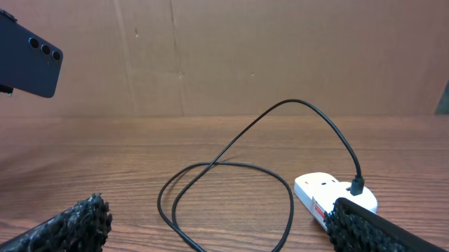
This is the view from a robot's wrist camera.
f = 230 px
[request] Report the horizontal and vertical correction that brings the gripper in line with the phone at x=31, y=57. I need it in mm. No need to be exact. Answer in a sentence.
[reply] Shift it 249 mm to the left and 30 mm up.
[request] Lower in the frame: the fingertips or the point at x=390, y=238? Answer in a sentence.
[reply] In the frame, the point at x=390, y=238 appears lower than the fingertips.
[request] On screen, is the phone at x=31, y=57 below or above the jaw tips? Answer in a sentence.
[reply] The phone at x=31, y=57 appears above the jaw tips in the photo.
